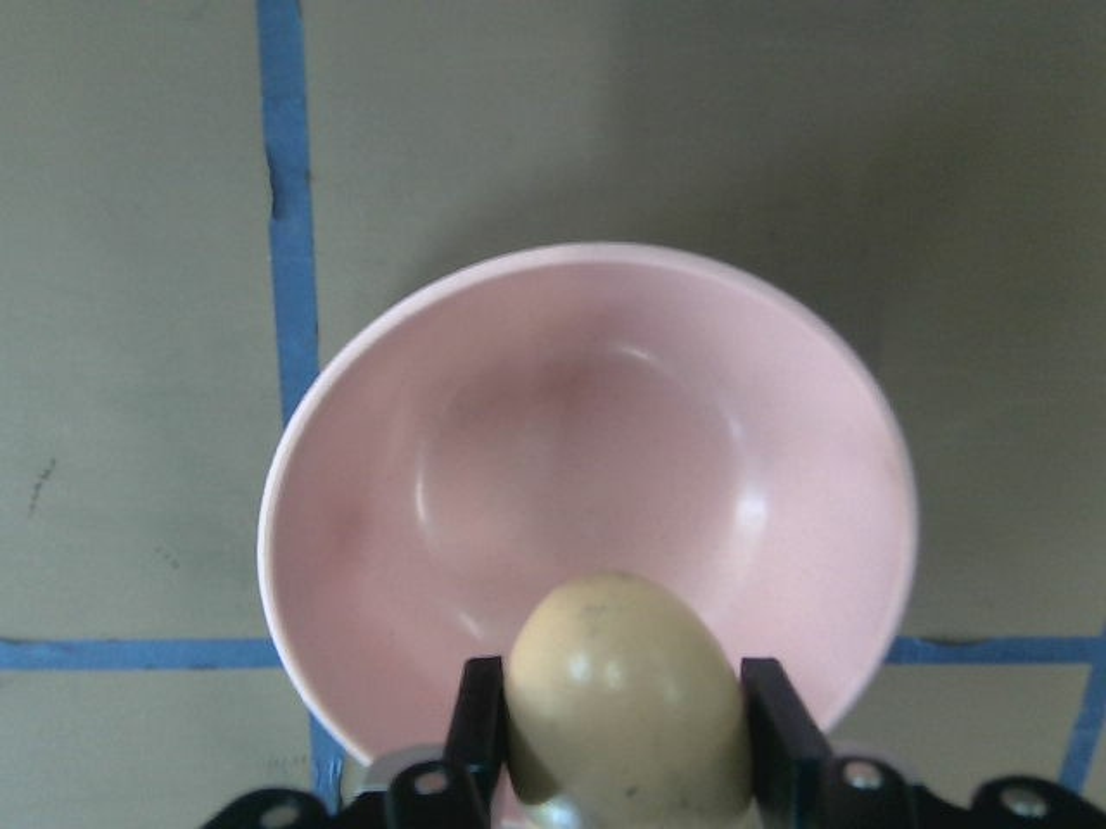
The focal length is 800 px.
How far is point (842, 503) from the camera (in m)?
0.18
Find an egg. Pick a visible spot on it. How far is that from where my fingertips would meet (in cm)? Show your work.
Where the fingertips would meet: pixel (619, 704), depth ≈ 16.0 cm
Egg: pixel (628, 734), depth ≈ 13.2 cm
Forward = object depth - fingertip depth = 13.2 - 16.0 = -2.8 cm
Right of the fingertips ≈ -0.1 cm
Down from the fingertips ≈ -0.5 cm
Total distance = sqrt(forward^2 + right^2 + down^2) = sqrt((-2.8)^2 + (-0.1)^2 + (-0.5)^2) = 2.8 cm
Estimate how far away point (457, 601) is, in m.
0.21
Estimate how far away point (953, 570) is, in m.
0.23
